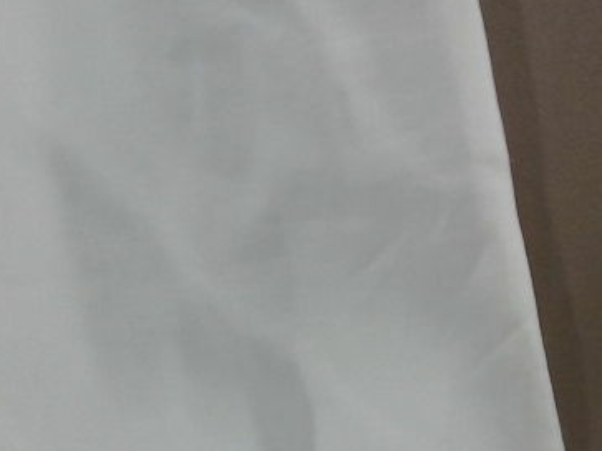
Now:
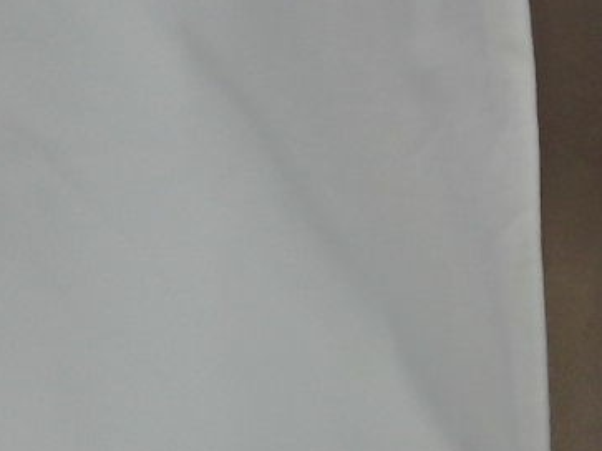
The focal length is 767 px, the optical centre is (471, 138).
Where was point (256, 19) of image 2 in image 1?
[82, 194]
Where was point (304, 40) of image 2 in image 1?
[143, 223]
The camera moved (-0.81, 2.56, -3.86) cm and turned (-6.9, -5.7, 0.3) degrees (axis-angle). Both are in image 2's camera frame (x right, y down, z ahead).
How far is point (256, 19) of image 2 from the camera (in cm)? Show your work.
In image 1: (82, 194)
Lens distortion: small
Without the rotation = (82, 194) rotated by (6.9, 5.7, -0.3) degrees = (174, 103)
Disparity in y = 103 − 19 = 84 px
Pixels from centre = 103 − 138 = -35 px
Depth = (focal length × move down − pixels from centre × move ahead) ÷ disparity = (767 × 2.56 − (-35) × (-3.86)) ÷ 84 = (1963.52 − 135.1) ÷ 84 = 1828.42 ÷ 84 = 21.8 cm
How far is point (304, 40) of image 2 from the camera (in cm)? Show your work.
In image 1: (143, 223)
Lens distortion: small
Without the rotation = (143, 223) rotated by (6.9, 5.7, -0.3) degrees = (232, 130)
Disparity in y = 130 − 40 = 90 px
Pixels from centre = 130 − 138 = -8 px
Depth = (focal length × move down − pixels from centre × move ahead) ÷ disparity = (767 × 2.56 − (-8) × (-3.86)) ÷ 90 = (1963.52 − 30.88) ÷ 90 = 1932.64 ÷ 90 = 21.5 cm
